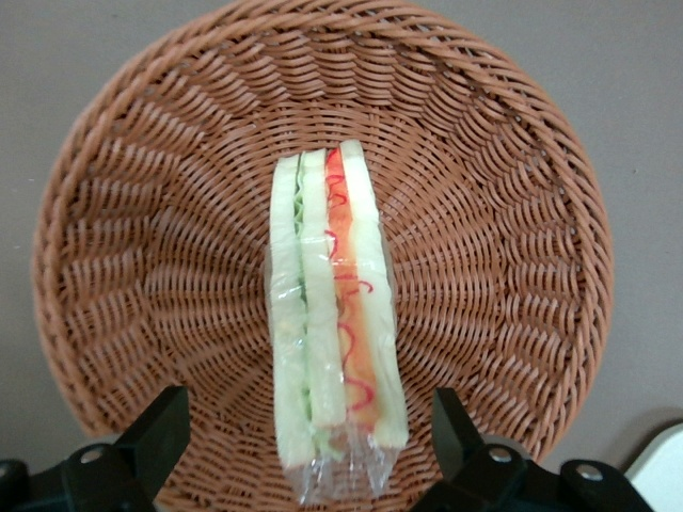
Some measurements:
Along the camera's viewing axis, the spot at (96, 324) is 0.23 m out.
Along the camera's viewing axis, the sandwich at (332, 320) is 0.16 m out.
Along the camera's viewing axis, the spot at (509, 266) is 0.25 m out.
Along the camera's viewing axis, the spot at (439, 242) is 0.25 m out.
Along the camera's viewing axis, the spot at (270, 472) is 0.26 m out.
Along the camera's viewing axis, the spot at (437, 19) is 0.18 m out.
